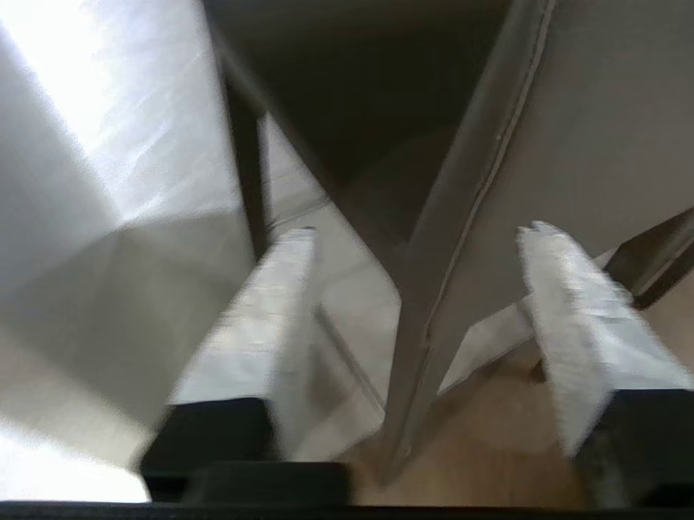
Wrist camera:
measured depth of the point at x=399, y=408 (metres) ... 0.42
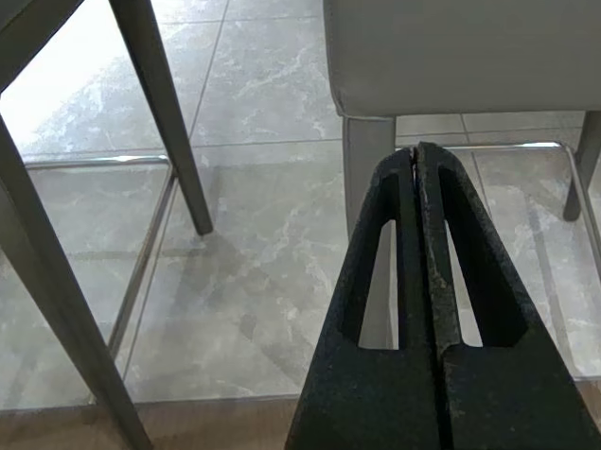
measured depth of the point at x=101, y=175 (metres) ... 1.28
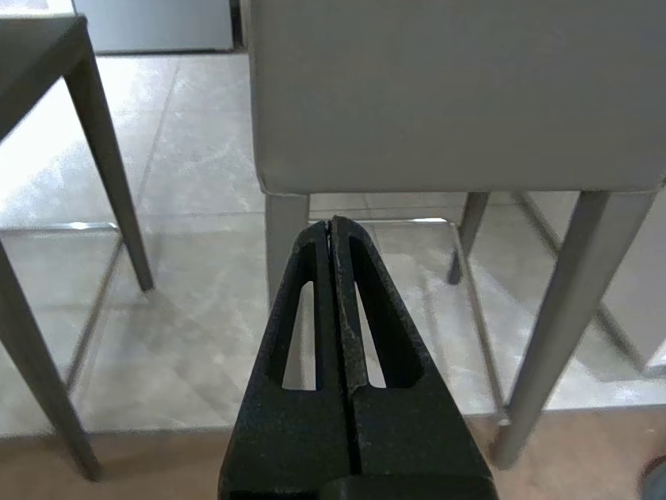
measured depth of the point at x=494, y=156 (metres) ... 0.45
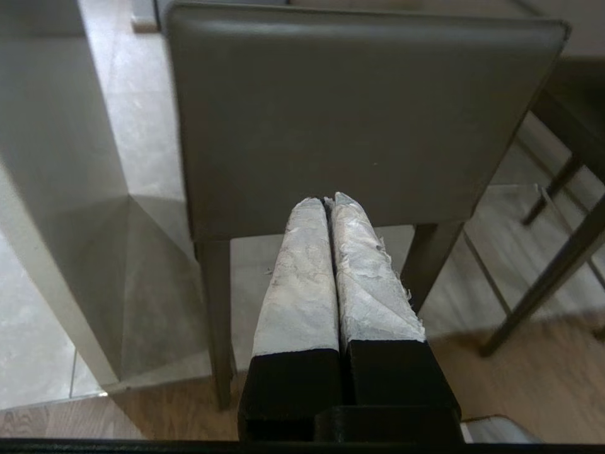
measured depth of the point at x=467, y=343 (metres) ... 1.04
